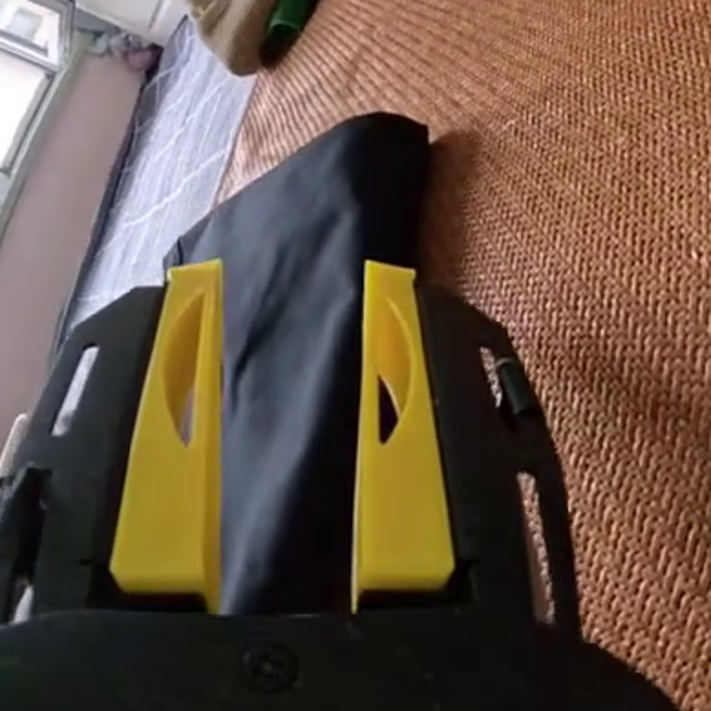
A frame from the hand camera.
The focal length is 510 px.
**What is the true 3D distance from the surface at [366, 44] to the surface at [13, 258] in cm? Roughly is fine. Digits only.**
182

**What depth does the camera see the surface at [147, 225] at in cm? Roughly is fine. Digits only.**
96

**Please tell me the depth of the surface at [13, 258] as seen from the camera. (Unit: cm) Roughly is fine. Digits only.**
162

**Find the distance between the surface at [267, 583] and the camera. (Unit: cm) Roughly is fine. Digits only.**
19

**Need depth of the surface at [0, 139] from the camera. (Unit: cm) Roughly is fine. Digits only.**
175

**Measure how far the surface at [147, 225] and the surface at [267, 583] are from each other. (Unit: cm) Roughly is fine. Digits only.**
93

**Estimate the distance from the camera to the surface at [428, 83]. (Unit: cm) Roughly is fine. Digits only.**
26

